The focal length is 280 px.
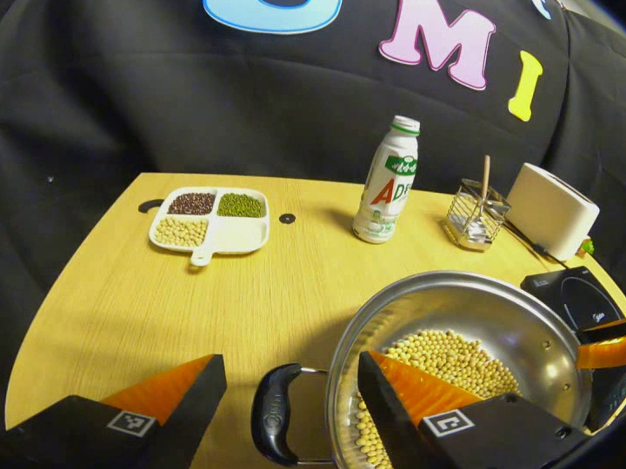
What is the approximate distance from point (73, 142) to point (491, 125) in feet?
3.612

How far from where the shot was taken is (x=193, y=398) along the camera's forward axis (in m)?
0.094

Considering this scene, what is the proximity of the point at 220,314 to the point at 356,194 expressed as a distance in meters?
0.393

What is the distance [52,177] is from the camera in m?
0.392

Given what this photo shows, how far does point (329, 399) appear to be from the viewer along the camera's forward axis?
134 mm

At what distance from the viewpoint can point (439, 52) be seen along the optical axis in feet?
1.603

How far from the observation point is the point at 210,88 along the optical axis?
1.431ft

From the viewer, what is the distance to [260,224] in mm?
365

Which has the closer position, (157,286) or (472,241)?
(157,286)

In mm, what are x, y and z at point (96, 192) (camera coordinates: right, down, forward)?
(-467, -104, 462)

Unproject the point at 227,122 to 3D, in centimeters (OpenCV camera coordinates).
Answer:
(-16.7, -25.4, 49.5)

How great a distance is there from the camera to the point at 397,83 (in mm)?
534

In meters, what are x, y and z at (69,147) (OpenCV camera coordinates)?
(-0.496, -0.206, 0.380)

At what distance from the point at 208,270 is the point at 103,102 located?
1.456 ft

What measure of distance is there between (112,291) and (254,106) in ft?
1.493

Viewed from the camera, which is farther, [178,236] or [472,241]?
[472,241]

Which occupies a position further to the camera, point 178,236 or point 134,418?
point 178,236

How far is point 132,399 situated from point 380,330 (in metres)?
0.201

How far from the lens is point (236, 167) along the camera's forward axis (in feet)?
1.833

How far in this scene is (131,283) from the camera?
0.827 feet

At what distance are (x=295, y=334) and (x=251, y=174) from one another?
43.6 centimetres

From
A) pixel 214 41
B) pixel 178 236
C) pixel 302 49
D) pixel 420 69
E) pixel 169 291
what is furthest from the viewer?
pixel 420 69

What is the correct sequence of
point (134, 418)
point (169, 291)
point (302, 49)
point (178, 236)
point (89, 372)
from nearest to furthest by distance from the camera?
point (134, 418), point (89, 372), point (169, 291), point (178, 236), point (302, 49)
